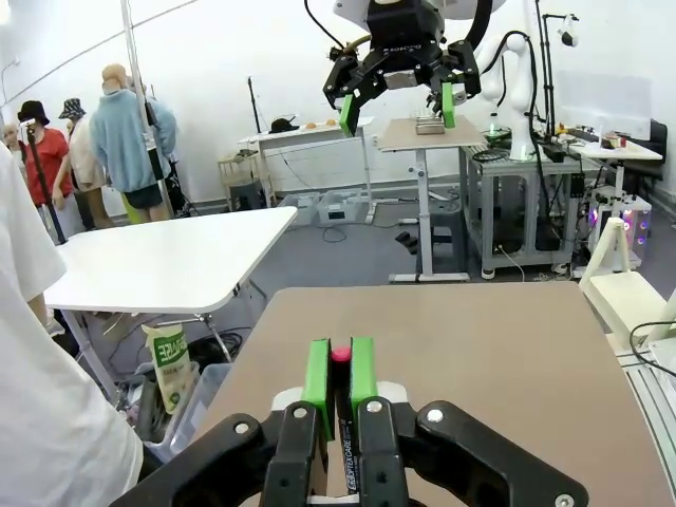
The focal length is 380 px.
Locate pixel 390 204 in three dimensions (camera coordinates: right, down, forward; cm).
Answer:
(51.0, -57.3, 383.4)

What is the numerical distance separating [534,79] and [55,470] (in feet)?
7.71

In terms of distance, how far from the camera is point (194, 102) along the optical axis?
3814 mm

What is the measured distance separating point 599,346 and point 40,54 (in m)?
6.41

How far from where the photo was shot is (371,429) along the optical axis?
101mm

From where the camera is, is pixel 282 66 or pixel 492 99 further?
pixel 282 66

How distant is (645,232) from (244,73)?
3.90 metres

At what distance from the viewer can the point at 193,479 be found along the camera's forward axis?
0.275ft

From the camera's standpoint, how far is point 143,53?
3.58 m

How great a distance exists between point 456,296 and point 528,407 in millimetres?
275

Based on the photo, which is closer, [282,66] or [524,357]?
[524,357]

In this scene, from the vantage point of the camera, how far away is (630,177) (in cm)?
246.1

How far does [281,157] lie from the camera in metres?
3.87

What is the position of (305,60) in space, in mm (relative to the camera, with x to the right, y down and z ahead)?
(-340, -1997, 3466)

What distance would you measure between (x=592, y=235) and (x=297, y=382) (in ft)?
8.00

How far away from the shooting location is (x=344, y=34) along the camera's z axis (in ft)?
10.81

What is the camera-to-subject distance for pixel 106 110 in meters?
2.01

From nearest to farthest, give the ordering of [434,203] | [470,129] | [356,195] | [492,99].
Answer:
[470,129] → [492,99] → [434,203] → [356,195]

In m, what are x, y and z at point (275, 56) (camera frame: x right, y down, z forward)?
(-0.656, -2.075, 3.483)

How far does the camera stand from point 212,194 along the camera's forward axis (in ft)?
14.20

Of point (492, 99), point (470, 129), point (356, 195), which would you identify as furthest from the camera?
point (356, 195)

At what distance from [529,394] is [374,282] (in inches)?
83.75

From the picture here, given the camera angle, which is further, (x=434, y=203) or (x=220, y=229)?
(x=434, y=203)
